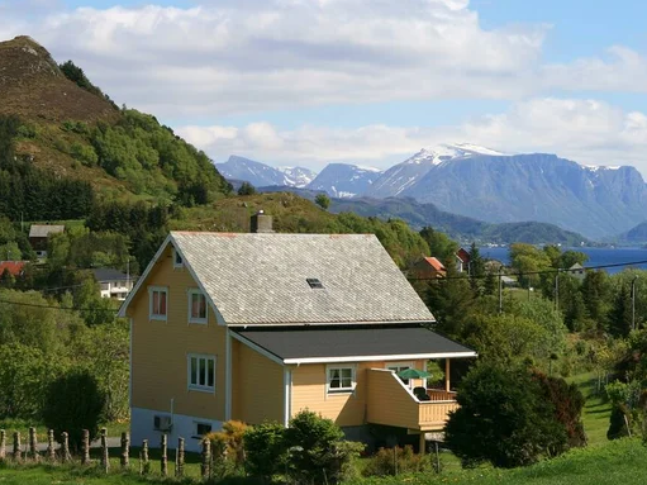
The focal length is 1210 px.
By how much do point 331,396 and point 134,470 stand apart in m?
7.90

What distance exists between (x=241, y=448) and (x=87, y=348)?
3043 centimetres

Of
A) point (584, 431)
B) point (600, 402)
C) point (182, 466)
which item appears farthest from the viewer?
point (600, 402)

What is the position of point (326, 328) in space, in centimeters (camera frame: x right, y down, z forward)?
(8, 286, 4035)

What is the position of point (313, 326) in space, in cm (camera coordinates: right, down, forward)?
(-33, 275, 3997)

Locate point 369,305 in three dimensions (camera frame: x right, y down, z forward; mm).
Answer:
(1569, 2179, 41782)

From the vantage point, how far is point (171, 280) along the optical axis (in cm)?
4188

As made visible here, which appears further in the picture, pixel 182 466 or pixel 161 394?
pixel 161 394

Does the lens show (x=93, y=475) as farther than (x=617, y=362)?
No

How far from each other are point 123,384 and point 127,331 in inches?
461

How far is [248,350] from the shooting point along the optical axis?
38628mm

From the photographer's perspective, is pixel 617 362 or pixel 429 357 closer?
pixel 429 357

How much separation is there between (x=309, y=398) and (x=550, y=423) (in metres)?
7.92

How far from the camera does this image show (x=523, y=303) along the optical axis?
7287cm

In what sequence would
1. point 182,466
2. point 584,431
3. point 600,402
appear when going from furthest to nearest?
point 600,402 → point 584,431 → point 182,466

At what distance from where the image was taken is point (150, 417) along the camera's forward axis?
1661 inches

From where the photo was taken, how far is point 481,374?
1303 inches

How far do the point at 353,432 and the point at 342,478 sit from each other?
8470 millimetres

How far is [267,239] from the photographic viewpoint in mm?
43439

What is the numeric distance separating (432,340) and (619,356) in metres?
16.3

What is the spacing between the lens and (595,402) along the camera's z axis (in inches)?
1934

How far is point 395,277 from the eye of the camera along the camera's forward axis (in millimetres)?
44031

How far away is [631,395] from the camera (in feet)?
131
